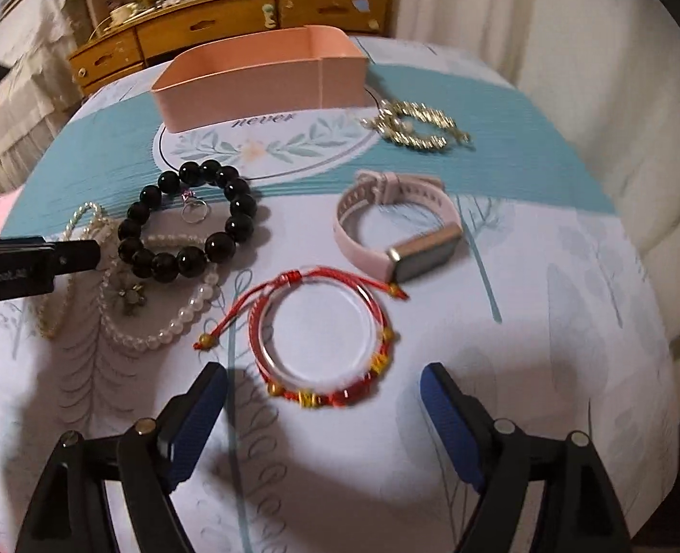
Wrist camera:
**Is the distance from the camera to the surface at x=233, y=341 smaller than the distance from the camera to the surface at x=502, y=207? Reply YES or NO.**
YES

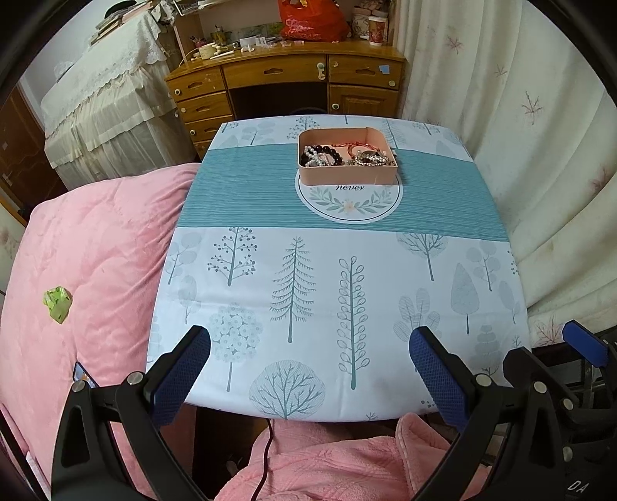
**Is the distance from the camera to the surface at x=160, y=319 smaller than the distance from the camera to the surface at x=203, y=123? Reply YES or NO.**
YES

